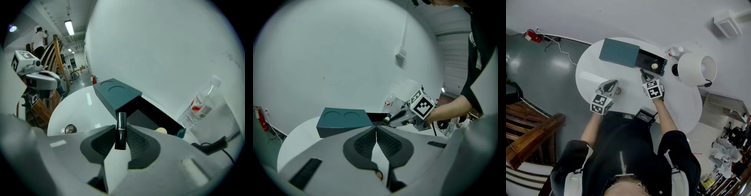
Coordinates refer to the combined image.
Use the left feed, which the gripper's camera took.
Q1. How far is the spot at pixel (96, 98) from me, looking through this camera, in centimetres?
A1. 33.6 cm

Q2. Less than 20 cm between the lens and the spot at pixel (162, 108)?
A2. no

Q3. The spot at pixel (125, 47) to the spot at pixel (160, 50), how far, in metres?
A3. 0.249 m

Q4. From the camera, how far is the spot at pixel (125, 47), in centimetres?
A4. 32.4 cm

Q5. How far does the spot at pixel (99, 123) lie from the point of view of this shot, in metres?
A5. 0.214 m

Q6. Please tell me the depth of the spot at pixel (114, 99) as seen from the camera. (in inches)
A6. 8.7 in

